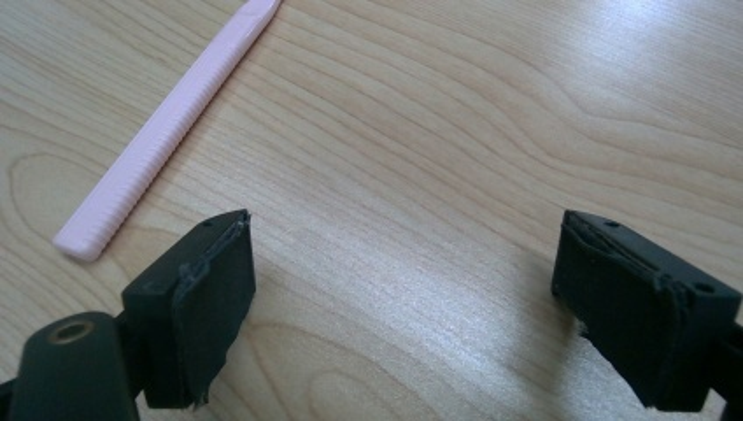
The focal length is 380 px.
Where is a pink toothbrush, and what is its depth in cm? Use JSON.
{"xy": [86, 232], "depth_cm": 10.4}
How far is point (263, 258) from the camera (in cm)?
10.8
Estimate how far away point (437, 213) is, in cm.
11.5
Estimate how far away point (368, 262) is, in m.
0.107
